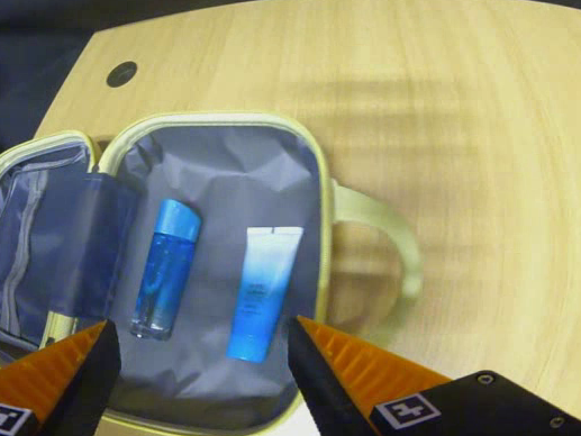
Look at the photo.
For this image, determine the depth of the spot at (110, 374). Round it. 0.13 m.
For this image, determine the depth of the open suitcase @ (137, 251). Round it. 0.33 m.
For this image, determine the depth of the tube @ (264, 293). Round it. 0.28 m.
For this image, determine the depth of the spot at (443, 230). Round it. 0.31 m.
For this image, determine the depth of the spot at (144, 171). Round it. 0.36 m.
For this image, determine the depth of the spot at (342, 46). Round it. 0.39 m.
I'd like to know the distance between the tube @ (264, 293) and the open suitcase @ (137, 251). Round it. 0.14 m.
